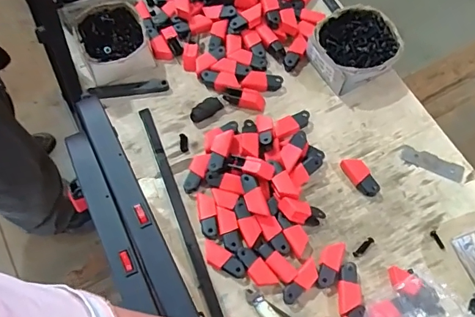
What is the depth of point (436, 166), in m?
0.858
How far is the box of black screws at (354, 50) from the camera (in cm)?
90.0
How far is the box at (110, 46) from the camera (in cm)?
93.4
